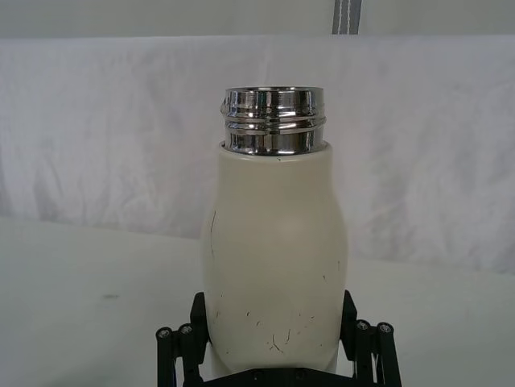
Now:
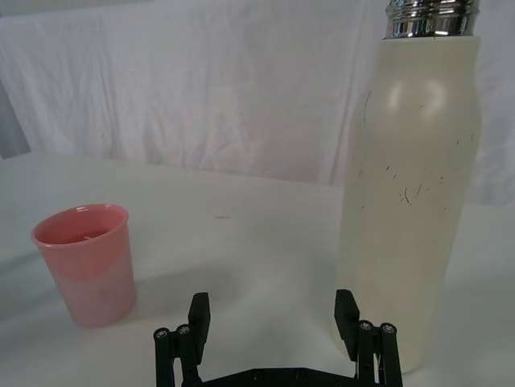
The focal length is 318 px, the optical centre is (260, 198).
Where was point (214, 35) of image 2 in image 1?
[114, 81]
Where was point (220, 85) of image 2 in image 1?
[122, 134]
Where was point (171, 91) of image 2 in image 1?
[67, 137]
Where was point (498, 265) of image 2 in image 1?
[400, 338]
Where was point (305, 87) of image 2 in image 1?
[213, 139]
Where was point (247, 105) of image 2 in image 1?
[153, 155]
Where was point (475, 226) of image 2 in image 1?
[380, 289]
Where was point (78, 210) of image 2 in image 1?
out of view
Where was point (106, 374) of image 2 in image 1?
out of view
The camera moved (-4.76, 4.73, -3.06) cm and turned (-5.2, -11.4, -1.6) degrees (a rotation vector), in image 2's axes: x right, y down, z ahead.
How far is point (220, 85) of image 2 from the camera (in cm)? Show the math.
Match in image 1: (122, 134)
Lens distortion: small
With the camera's turn undone = (122, 134) rotated by (5.2, 11.4, 1.6) degrees = (192, 105)
Disparity in x = 192 − 220 = -28 px
Pixels from centre = 192 − 260 = -68 px
Depth = (focal length × move right − pixels from centre × move ahead) / disparity = (318 × (-4.76) − (-68) × (-3.06)) / (-28) = (-1513.68 − 208.08) / (-28) = -1721.76 / (-28) = 61.5 cm
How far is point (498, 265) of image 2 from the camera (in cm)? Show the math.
Match in image 1: (400, 338)
Lens distortion: small
With the camera's turn undone = (400, 338) rotated by (5.2, 11.4, 1.6) degrees = (472, 323)
Disparity in y = 323 − 265 = 58 px
Pixels from centre = 323 − 198 = 125 px
Depth = (focal length × move down − pixels from centre × move ahead) / disparity = (318 × 4.73 − 125 × (-3.06)) / 58 = (1504.14 − (-382.5)) / 58 = 1886.64 / 58 = 32.5 cm
